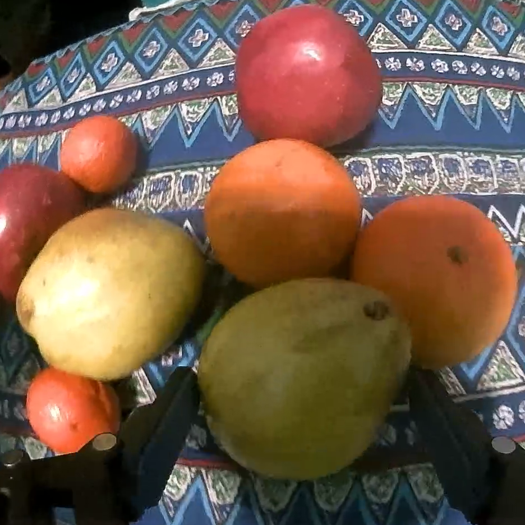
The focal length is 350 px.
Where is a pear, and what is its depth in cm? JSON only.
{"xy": [304, 367], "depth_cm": 8.3}
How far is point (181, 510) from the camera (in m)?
0.129
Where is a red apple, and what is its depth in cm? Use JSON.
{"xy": [307, 73], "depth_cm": 11.6}
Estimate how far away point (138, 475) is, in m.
0.062
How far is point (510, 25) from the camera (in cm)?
16.3
